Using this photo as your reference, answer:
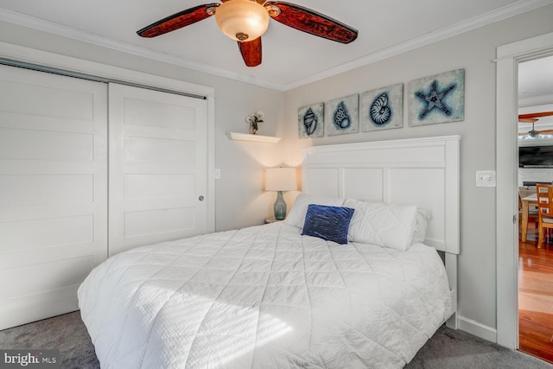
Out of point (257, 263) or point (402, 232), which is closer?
point (257, 263)

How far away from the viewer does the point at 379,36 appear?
2418mm

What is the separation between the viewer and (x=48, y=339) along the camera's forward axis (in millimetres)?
2068

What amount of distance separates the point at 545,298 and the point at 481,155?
1.81 m

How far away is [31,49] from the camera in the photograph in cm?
220

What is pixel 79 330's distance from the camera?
7.16ft

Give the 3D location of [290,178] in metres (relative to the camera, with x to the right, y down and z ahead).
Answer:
(0.17, -0.07, 3.44)

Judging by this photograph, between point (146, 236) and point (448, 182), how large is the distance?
9.04ft

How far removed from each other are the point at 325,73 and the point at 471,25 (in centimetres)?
142

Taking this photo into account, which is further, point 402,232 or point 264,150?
point 264,150

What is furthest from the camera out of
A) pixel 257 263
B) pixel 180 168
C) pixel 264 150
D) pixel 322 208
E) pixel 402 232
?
pixel 264 150

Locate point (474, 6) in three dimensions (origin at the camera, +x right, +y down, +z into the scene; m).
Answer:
(1.38, -1.24, 1.98)

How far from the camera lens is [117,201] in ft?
8.57

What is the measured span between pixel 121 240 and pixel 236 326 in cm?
205

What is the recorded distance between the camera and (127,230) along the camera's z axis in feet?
8.80

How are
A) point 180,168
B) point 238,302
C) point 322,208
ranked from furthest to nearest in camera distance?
point 180,168 > point 322,208 > point 238,302

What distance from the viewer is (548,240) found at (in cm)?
466

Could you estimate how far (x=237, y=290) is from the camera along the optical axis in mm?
1353

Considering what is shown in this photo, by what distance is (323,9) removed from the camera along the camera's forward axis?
2.01 m

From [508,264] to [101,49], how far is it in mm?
3680

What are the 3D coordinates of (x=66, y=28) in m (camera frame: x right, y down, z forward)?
(-1.70, -1.26, 2.30)

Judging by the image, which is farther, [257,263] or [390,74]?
[390,74]

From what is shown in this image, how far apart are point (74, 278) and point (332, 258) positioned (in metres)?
2.23
